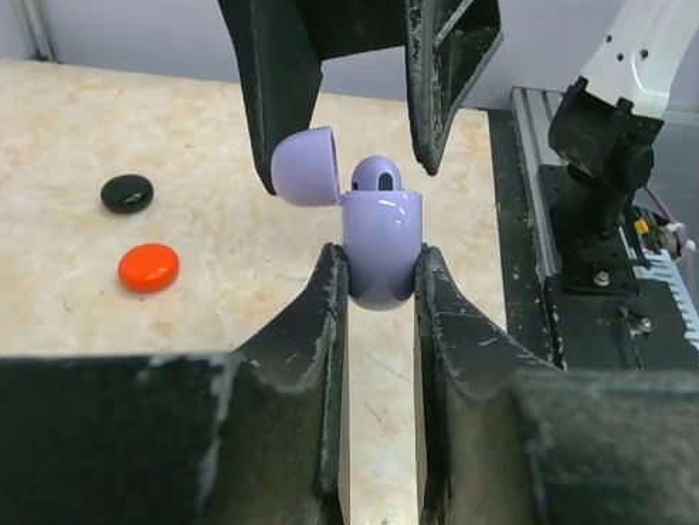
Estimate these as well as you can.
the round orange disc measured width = 48 mm
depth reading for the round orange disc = 462 mm
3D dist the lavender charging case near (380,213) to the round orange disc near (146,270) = 391 mm
